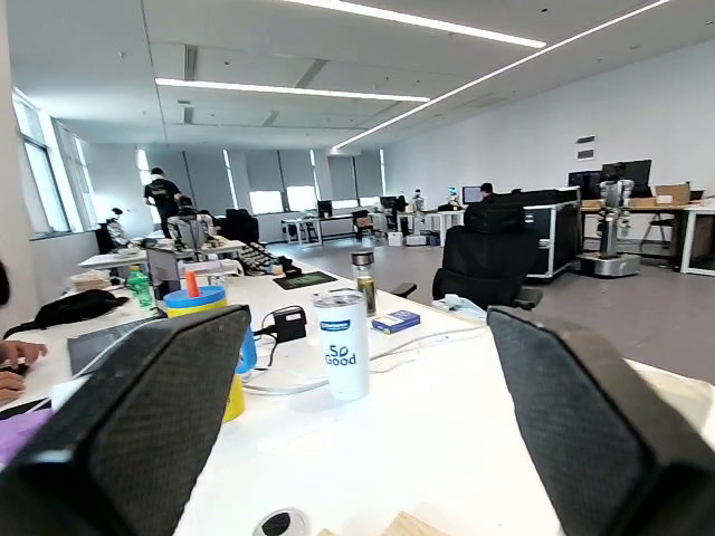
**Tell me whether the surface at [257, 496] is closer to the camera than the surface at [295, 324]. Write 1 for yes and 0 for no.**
1

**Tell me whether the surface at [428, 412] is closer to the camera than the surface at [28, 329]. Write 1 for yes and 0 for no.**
1

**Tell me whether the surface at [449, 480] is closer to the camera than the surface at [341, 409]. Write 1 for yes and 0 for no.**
1

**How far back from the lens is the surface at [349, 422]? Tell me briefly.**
The camera is separated from the surface at [349, 422] by 0.423 meters.

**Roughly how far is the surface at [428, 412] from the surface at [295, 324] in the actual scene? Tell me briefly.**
The Euclidean distance from the surface at [428, 412] to the surface at [295, 324] measures 0.325 meters.

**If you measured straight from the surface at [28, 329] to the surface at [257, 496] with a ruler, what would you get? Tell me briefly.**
The surface at [28, 329] and the surface at [257, 496] are 0.892 meters apart.

